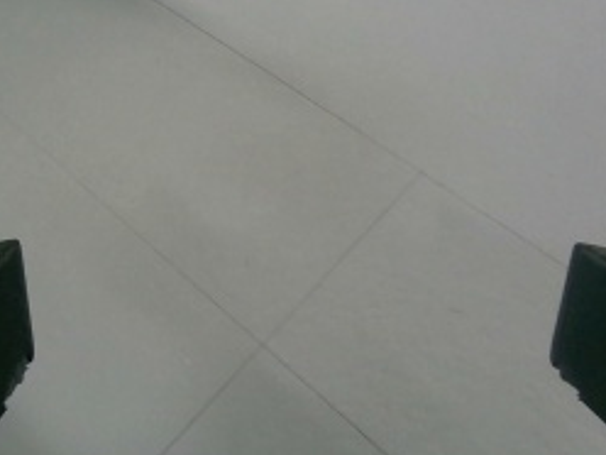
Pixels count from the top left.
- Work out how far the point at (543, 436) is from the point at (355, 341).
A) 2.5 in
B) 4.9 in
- A) 2.5 in
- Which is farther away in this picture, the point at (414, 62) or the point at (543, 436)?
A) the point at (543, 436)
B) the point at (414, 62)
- B) the point at (414, 62)
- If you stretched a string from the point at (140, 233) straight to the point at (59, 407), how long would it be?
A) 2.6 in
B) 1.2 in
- A) 2.6 in
